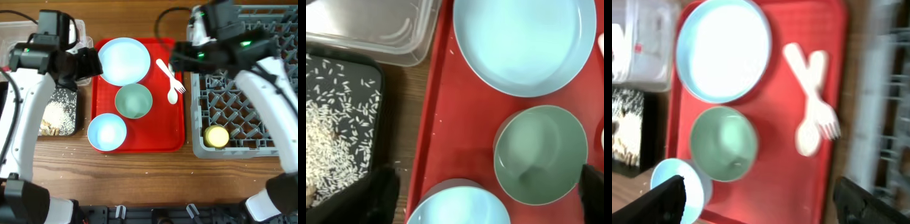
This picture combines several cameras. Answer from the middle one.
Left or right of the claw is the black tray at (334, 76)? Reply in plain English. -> It's left for the black tray at (334, 76).
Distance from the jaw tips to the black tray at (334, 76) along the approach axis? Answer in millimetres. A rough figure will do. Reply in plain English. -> 165 mm or so.
